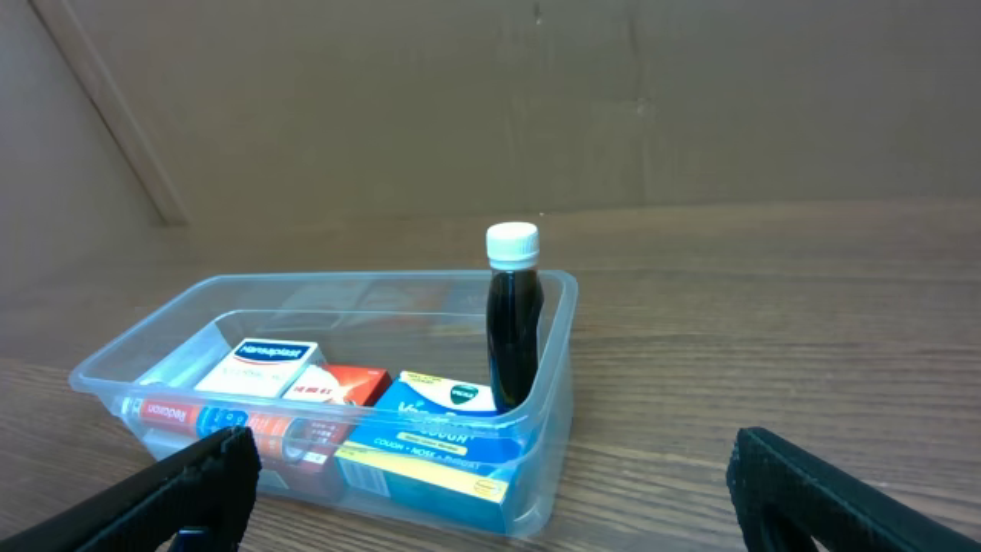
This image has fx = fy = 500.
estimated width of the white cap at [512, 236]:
1.2 in
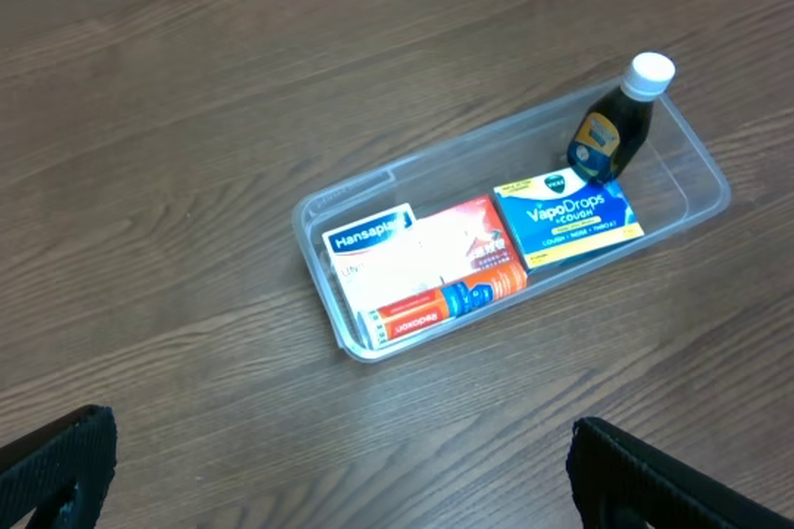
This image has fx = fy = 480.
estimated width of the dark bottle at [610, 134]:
1.8 in
